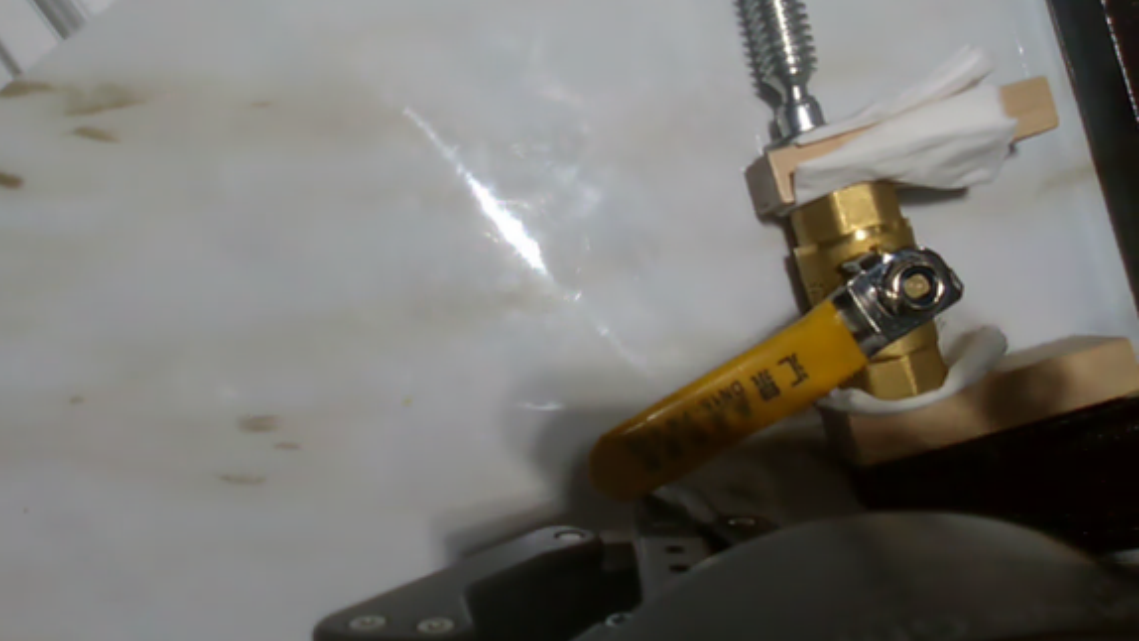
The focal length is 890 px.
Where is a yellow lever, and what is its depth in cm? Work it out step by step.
Pixel: (903, 288)
Edges: (603, 491), (941, 261)
Apparent span = √((941 - 603)² + (491 - 261)²) = 409 px
Physical span ≈ 9.7 cm
Depth = focal length · physical span / apparent span = 890 · 9.7 / 409 = 21.1 cm
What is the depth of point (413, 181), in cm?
26.7
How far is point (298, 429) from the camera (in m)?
0.267
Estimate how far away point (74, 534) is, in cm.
26.9
